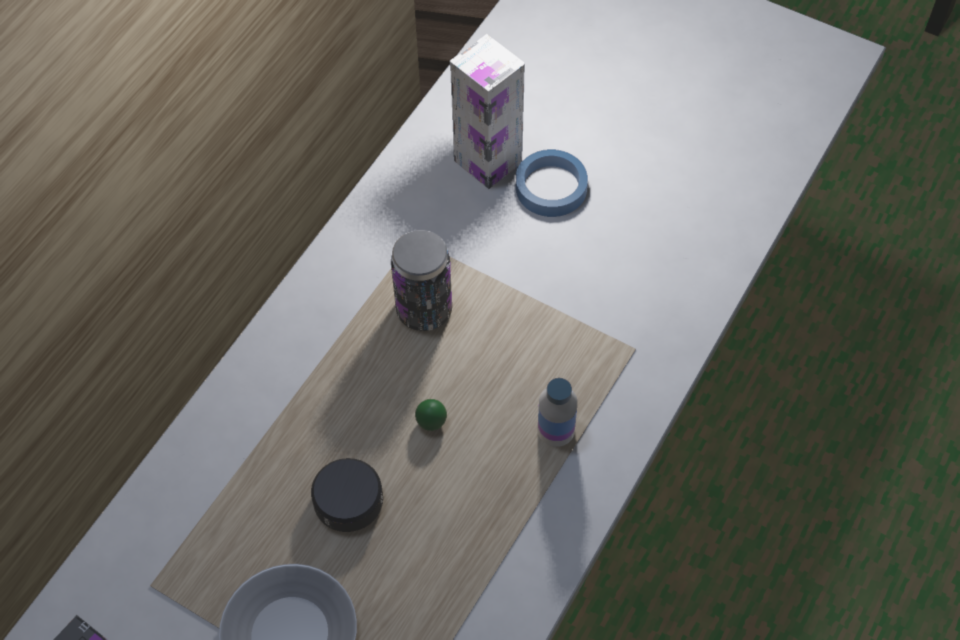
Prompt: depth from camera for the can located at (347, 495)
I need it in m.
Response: 1.69 meters.

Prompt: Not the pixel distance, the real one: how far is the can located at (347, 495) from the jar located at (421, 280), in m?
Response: 0.28 meters.

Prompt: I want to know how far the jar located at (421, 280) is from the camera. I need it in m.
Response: 1.75 meters.

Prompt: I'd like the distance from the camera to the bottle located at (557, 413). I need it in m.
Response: 1.70 meters.

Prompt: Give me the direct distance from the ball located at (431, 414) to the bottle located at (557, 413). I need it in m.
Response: 0.16 meters.

